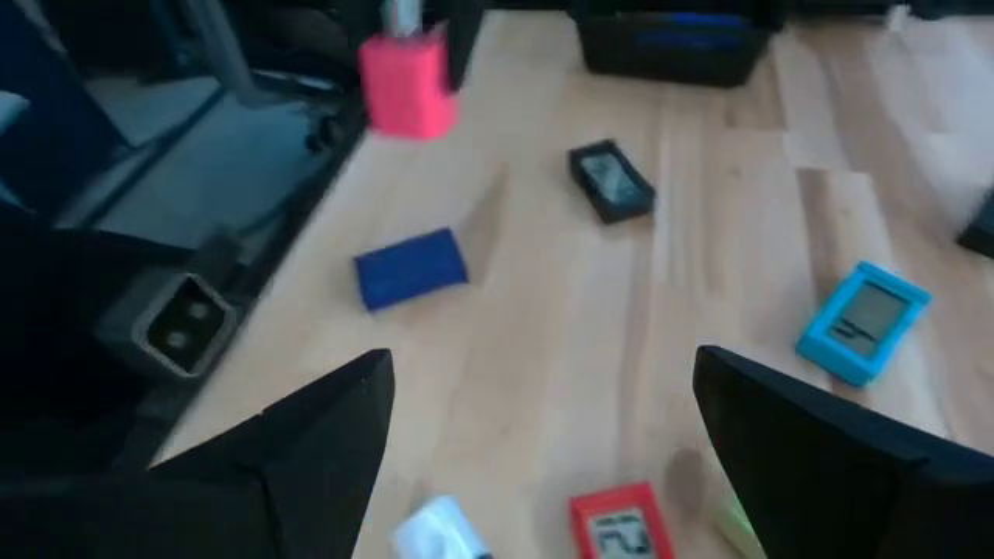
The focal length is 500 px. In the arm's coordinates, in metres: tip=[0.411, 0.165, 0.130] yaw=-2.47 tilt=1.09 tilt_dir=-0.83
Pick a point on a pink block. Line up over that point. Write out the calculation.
Pink block: pixel (412, 101)
Spot straight below the gripper: (574, 529)
Gap right in the image ~ -0.052 m
Gap up in the image ~ 0.139 m
Image right, in the arm's axes = (cos(yaw), sin(yaw)) = (cos(-2.47), sin(-2.47)) = (-0.783, -0.622)
Image up, in the arm's axes = (-sin(yaw), cos(yaw)) = (0.622, -0.783)
Move = gap right * image right + gap up * image up = -0.052 * (-0.783, -0.622) + 0.139 * (0.622, -0.783) = (0.127, -0.076) m
Goal = tip + move = (0.411, 0.165) + (0.127, -0.076) = (0.538, 0.089) m
Length of the move = sqrt(0.127**2 + (-0.076)**2) = 0.148 m
Already lined up (within 0.02 m)? 0.148 >= 0.02, so no
